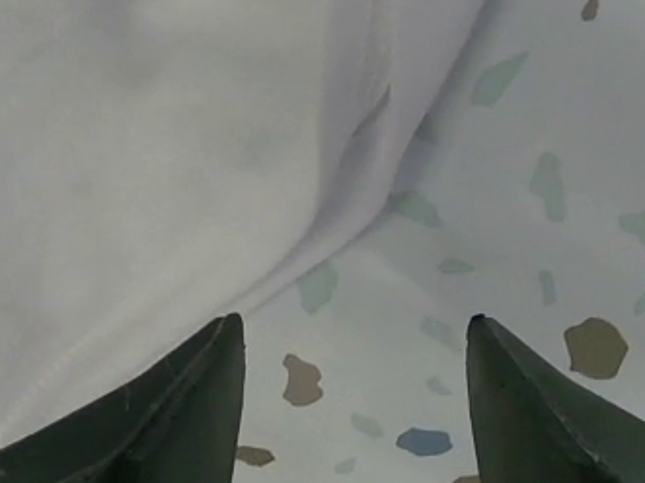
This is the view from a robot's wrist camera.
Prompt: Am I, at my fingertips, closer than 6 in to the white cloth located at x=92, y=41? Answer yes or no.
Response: yes

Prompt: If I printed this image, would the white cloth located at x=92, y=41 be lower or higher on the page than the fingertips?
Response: higher

